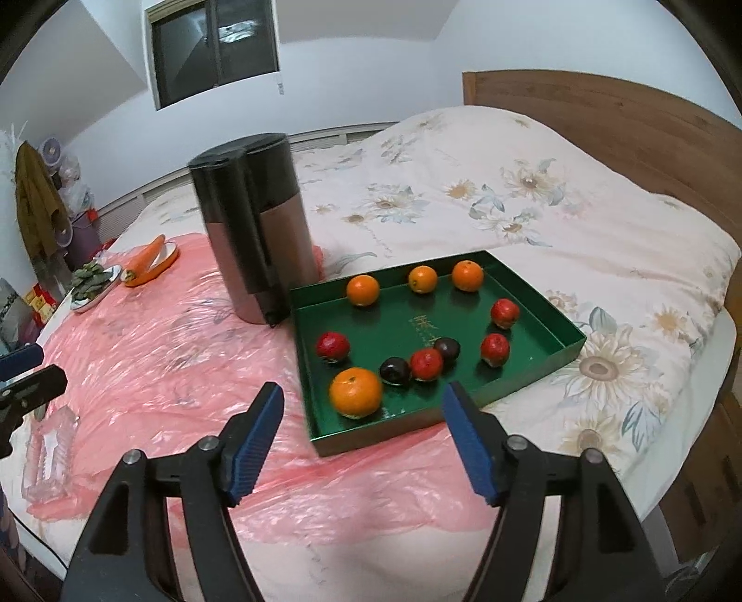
Question: Depth from the camera, the orange located at (356, 389) as reference: is the green tray located at (403, 322) farther or closer?
A: farther
B: closer
Answer: A

Question: Does the orange located at (356, 389) have a width larger than 2 cm?
A: No
B: Yes
Answer: B

